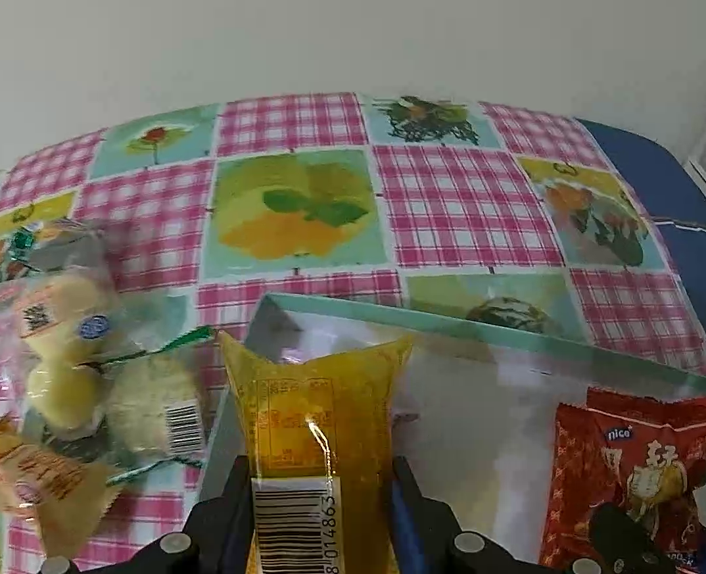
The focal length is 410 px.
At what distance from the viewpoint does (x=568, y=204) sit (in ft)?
0.970

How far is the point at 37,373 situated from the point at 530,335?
0.263 metres

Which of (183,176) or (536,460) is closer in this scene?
(536,460)

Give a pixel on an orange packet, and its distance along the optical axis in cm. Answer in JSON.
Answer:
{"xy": [37, 478], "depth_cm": 13.0}

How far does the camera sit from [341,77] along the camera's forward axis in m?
0.355

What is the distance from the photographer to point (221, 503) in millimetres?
85

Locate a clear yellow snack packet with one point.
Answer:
(319, 413)

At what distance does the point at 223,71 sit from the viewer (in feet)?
1.085

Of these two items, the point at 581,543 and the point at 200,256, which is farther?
the point at 200,256

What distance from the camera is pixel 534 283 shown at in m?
0.250

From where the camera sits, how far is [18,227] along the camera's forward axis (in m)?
0.272

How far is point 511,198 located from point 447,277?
0.325 feet

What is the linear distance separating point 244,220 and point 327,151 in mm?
92

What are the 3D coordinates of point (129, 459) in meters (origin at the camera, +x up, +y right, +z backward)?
(-0.082, -0.110, -0.164)

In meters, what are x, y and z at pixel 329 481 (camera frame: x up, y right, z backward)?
(-0.052, -0.006, -0.099)

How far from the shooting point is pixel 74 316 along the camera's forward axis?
0.184 m

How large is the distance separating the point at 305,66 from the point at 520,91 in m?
0.222

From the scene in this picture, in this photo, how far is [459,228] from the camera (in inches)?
10.63

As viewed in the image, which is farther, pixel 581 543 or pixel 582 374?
pixel 582 374
